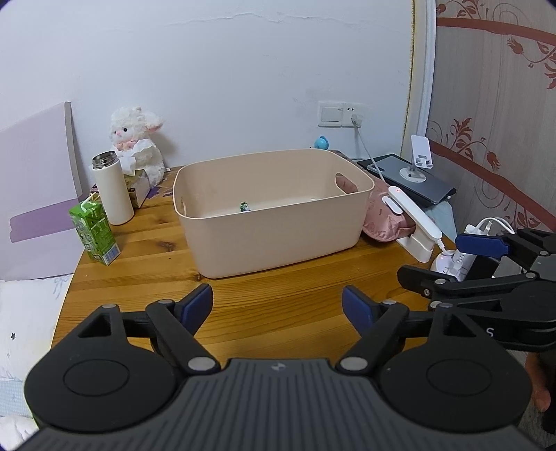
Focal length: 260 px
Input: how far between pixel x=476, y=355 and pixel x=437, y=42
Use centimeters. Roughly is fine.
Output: Somewhere around 109 cm.
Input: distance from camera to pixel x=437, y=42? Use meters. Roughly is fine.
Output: Its depth is about 0.66 m.
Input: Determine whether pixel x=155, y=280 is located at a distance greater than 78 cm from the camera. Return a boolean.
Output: False
